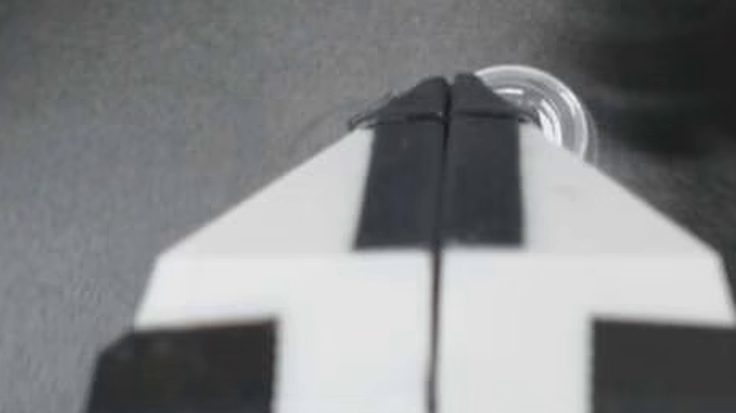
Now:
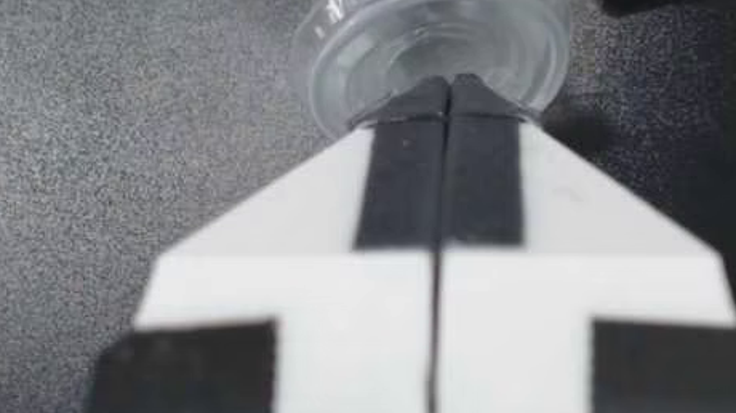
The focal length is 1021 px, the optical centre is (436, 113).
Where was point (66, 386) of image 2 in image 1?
hidden
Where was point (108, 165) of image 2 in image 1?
hidden
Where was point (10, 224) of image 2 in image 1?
hidden
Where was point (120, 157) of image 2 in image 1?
hidden
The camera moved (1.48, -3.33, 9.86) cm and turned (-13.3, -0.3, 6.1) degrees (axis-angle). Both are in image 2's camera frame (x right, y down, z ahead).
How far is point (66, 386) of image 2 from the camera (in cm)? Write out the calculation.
In image 1: hidden, so can't triangulate
Estimated depth ≈ 19.4 cm
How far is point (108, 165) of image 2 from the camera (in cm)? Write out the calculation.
In image 1: hidden, so can't triangulate
Estimated depth ≈ 20.3 cm
